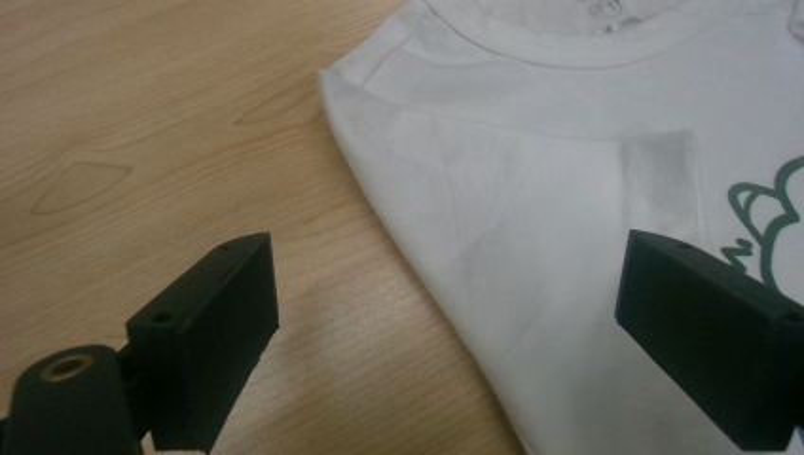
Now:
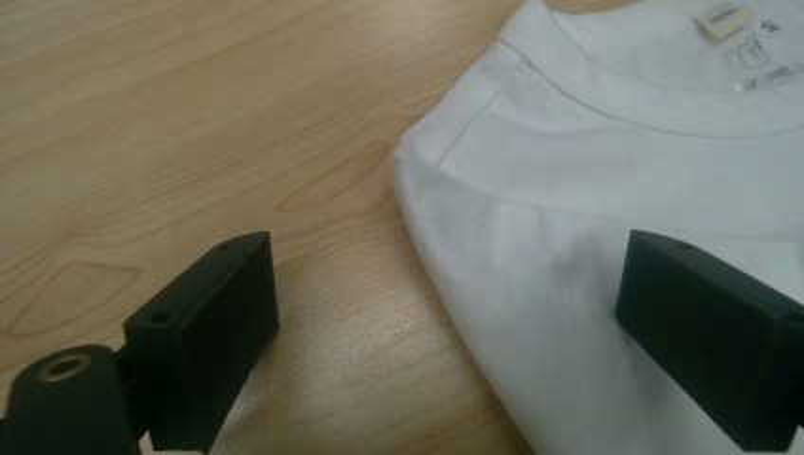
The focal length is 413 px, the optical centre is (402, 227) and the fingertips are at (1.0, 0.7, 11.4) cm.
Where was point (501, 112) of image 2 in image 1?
[411, 50]
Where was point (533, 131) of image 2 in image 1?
[435, 63]
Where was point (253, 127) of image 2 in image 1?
[216, 62]
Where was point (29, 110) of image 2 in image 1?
[29, 49]
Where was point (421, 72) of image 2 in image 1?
[352, 20]
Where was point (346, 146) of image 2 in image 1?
[290, 76]
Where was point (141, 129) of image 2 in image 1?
[125, 64]
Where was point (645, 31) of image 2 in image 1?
out of view
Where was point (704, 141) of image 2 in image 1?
[565, 71]
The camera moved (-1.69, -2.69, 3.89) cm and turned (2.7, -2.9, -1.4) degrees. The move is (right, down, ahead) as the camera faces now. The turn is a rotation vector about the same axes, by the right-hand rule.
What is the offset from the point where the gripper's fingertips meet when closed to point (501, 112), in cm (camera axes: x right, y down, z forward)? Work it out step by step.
Same point in image 1: (411, 50)
Lens distortion: small
Corrected for the turn = (411, 50) rotated by (-2.7, 2.9, 1.4) degrees = (436, 73)
Shift in x = 436 - 501 = -65 px
Pixels from centre = 436 - 402 = 34 px
Depth = (focal length · move right - pixels from centre · move ahead) / shift = (413 · (-1.69) - 34 · 3.89) / (-65) = (-697.97 - 132.26) / (-65) = -830.23 / (-65) = 12.8 cm
Right of the camera = (x - centre x) · depth / focal length = (501 - 402) · 12.8 / 413 = 3.1 cm
Down from the camera = (y - centre y) · depth / focal length = (112 - 227) · 12.8 / 413 = -3.6 cm
Offset = (right, down, depth) - fingertips = (3.1, -3.6, 12.8) - (1.0, 0.7, 11.4) = (2.1, -4.3, 1.4) cm
Would the fingertips close on that exact spot? no
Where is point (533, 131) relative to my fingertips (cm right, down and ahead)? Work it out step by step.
Same point in image 1: (435, 63)
Lens distortion: small
Corrected for the turn = (435, 63) rotated by (-2.7, 2.9, 1.4) degrees = (459, 85)
Shift in x = 459 - 533 = -74 px
Pixels from centre = 459 - 402 = 57 px
Depth = (focal length · move right - pixels from centre · move ahead) / shift = (413 · (-1.69) - 57 · 3.89) / (-74) = (-697.97 - 221.73) / (-74) = -919.7 / (-74) = 12.4 cm
Right of the camera = (x - centre x) · depth / focal length = (533 - 402) · 12.4 / 413 = 3.9 cm
Down from the camera = (y - centre y) · depth / focal length = (131 - 227) · 12.4 / 413 = -2.9 cm
Offset = (right, down, depth) - fingertips = (3.9, -2.9, 12.4) - (1.0, 0.7, 11.4) = (2.9, -3.6, 1.0) cm
Would the fingertips close on that exact spot? no
